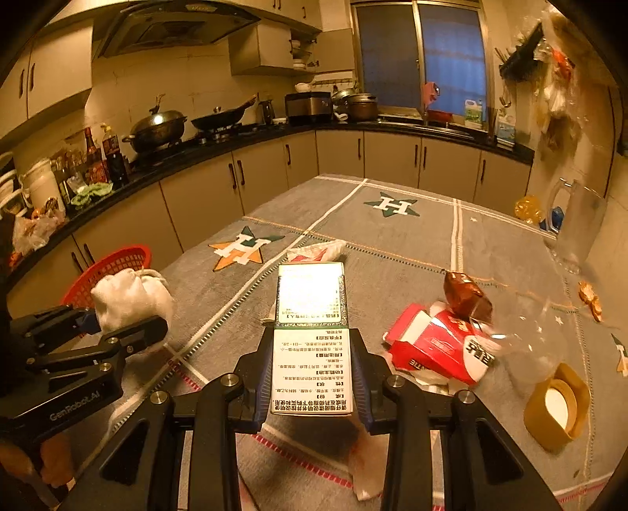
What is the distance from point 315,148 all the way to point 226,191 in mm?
812

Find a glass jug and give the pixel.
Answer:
(581, 224)

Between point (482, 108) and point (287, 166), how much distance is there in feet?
5.12

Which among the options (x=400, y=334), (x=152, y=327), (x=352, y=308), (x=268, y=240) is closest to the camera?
(x=152, y=327)

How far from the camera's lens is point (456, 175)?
1142mm

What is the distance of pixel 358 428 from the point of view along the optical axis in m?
0.14

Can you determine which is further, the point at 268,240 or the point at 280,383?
the point at 268,240

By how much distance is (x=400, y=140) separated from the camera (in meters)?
1.22

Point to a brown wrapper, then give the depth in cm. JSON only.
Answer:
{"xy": [467, 295], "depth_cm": 17.5}

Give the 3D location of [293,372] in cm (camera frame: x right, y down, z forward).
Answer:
(-0.7, 4.4, 9.7)

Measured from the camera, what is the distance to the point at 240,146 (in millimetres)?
1014

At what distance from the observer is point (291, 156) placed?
136.3 cm

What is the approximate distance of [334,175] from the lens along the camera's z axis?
0.56m

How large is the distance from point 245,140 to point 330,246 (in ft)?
3.39

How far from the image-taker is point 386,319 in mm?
214

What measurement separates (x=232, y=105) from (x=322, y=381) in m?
1.90

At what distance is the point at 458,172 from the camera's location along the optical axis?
112.3cm

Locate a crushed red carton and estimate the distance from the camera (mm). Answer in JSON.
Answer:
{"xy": [436, 346], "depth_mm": 156}

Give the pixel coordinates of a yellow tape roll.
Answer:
[557, 405]

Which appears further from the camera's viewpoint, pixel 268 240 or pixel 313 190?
pixel 313 190

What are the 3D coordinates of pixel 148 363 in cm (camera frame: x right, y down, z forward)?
(-15.3, 8.7, 17.9)
